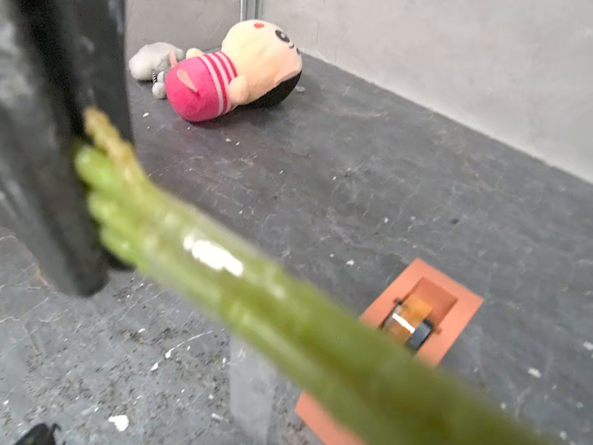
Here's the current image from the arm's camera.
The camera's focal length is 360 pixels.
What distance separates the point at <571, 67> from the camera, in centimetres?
Maybe 46.5 centimetres.
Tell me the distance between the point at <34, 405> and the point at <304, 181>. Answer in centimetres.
They're about 30.7 centimetres apart.
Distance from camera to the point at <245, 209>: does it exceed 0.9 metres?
Nope.
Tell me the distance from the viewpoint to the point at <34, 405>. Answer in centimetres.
It's roughly 19.5 centimetres from the lens.
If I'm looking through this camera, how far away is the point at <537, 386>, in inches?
About 10.7 inches from the camera.
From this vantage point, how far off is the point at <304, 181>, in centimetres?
I'd say 39.8 centimetres.
